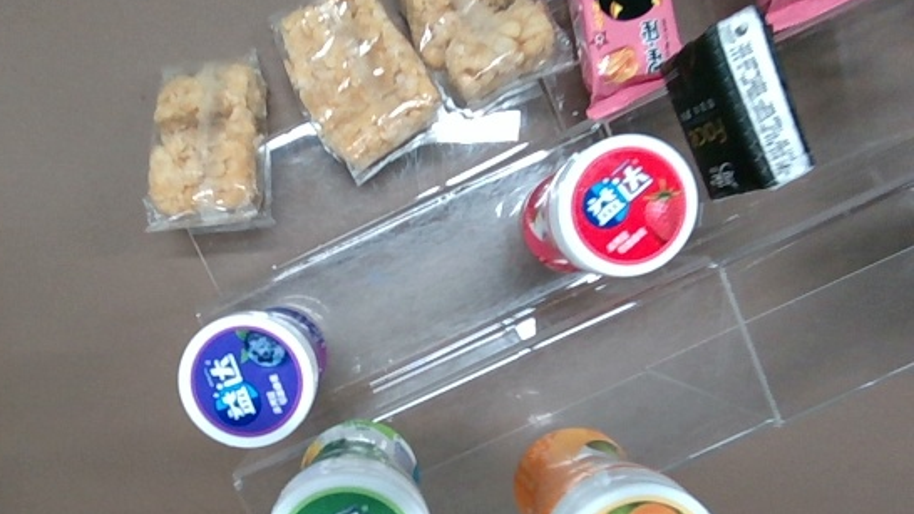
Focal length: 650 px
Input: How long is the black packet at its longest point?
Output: 7.0 cm
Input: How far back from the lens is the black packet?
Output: 27.1 cm
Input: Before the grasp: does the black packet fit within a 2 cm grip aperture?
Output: No
